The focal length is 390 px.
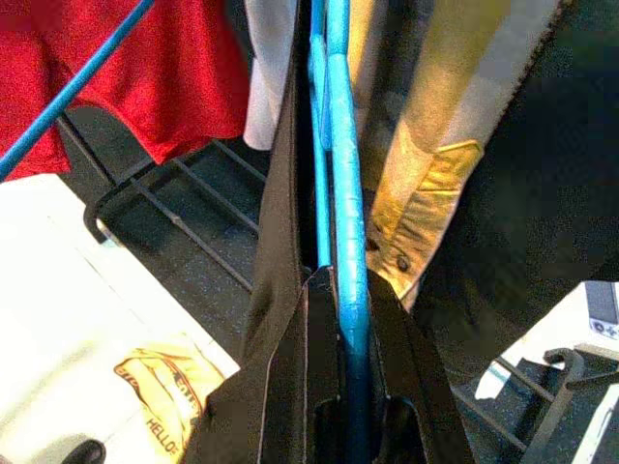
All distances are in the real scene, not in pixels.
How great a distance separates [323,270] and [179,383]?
81.8 cm

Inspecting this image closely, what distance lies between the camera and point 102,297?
0.897 metres

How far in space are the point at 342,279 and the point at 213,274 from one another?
865 millimetres

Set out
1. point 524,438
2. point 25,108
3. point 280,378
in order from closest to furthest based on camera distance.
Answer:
point 280,378
point 25,108
point 524,438

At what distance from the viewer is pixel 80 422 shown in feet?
2.537

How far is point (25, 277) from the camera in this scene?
2.958 feet

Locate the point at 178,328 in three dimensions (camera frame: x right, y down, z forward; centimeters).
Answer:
(-27.7, 23.5, 86.2)

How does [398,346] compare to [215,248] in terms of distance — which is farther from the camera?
[215,248]

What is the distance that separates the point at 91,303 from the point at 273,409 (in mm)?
968

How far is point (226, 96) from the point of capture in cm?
49.2

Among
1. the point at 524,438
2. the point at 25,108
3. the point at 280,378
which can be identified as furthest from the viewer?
the point at 524,438

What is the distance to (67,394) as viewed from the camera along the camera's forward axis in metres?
0.794

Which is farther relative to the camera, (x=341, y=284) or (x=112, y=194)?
(x=112, y=194)

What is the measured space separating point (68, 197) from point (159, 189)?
250 millimetres

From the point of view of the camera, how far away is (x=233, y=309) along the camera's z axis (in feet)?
2.853

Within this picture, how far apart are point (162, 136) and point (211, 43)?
150 millimetres

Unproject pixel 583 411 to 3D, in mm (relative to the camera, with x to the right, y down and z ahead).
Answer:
(558, 376, 757)

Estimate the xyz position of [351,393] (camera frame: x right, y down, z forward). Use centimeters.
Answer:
(0.9, 3.2, 7.1)

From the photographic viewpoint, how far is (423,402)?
62 millimetres

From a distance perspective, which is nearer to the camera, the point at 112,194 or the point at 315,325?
the point at 315,325

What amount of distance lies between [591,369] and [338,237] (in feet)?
2.853

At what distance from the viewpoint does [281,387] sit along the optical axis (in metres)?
0.066

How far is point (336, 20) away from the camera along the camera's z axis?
0.096 m
